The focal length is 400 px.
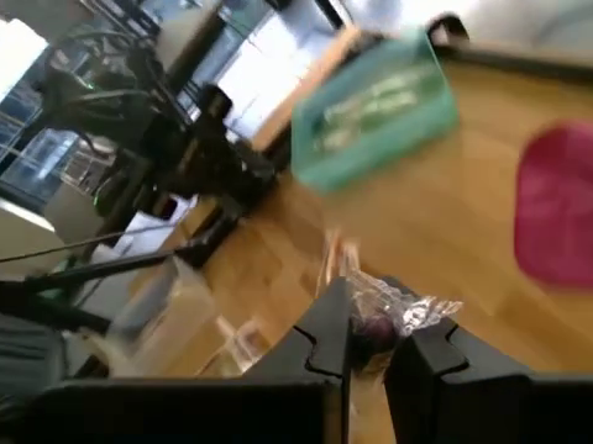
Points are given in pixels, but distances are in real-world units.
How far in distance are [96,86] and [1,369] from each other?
9.351ft

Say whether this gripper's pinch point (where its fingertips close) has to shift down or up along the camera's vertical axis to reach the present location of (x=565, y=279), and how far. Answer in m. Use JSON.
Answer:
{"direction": "down", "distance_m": 0.035}

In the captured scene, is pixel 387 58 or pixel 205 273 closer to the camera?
pixel 387 58

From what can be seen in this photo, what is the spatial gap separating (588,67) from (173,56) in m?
0.96

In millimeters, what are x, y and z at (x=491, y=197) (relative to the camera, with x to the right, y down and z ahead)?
(225, -28, 446)

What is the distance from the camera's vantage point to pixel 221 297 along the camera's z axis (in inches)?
26.76

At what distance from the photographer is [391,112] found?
1.960 ft

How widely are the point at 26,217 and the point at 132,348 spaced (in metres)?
3.08

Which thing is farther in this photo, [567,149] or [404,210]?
[404,210]

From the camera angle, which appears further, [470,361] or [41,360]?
[41,360]

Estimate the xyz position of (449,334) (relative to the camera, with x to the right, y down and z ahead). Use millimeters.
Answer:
(27, 20, 69)

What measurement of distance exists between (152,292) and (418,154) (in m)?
0.51

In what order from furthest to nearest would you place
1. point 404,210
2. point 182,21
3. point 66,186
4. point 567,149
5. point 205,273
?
point 66,186 > point 182,21 > point 205,273 > point 404,210 > point 567,149

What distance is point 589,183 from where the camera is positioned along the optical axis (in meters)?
0.37

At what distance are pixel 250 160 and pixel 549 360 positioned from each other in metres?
0.55

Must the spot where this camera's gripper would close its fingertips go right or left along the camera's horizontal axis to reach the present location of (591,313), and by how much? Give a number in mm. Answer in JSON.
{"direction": "right", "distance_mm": 238}

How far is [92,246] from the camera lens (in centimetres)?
96.5

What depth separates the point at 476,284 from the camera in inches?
16.10

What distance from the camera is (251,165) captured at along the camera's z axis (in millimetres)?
733

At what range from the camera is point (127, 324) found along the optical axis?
0.74m

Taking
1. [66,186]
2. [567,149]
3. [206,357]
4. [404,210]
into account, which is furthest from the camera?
[66,186]

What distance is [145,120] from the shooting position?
18.41 inches

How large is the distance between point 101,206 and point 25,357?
2.23 metres

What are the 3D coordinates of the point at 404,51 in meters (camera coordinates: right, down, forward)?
(0.177, -0.280, 0.641)

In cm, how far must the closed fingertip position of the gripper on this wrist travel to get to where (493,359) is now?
4.9

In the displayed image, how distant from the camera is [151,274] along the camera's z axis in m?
0.86

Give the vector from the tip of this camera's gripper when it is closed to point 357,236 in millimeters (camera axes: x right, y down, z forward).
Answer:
(66, 1, 444)
